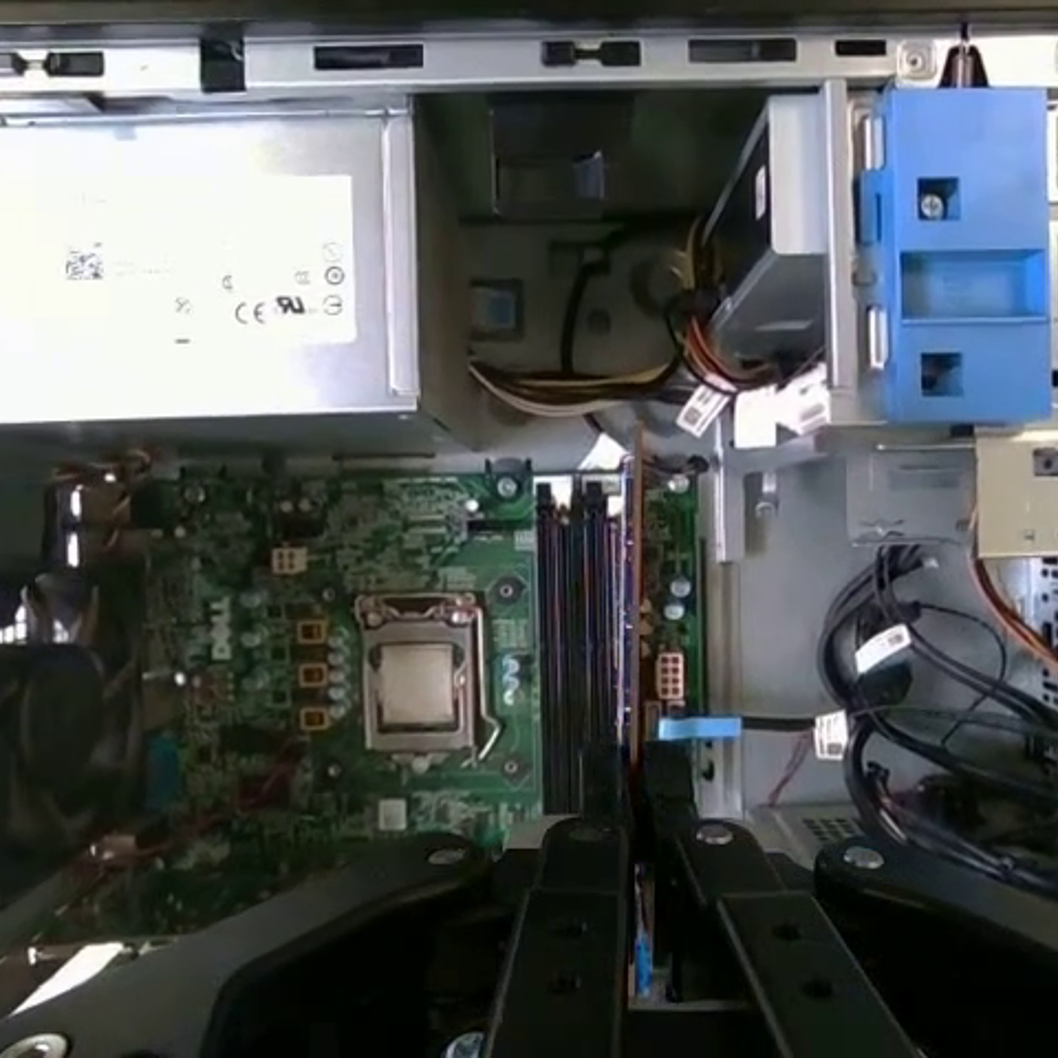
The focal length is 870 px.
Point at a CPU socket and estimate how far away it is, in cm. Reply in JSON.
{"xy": [424, 640], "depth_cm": 36.4}
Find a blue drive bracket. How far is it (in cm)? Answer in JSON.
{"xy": [953, 210], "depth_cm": 21.4}
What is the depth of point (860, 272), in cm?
22.0
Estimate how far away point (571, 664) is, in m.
0.361
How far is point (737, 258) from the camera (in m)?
0.269
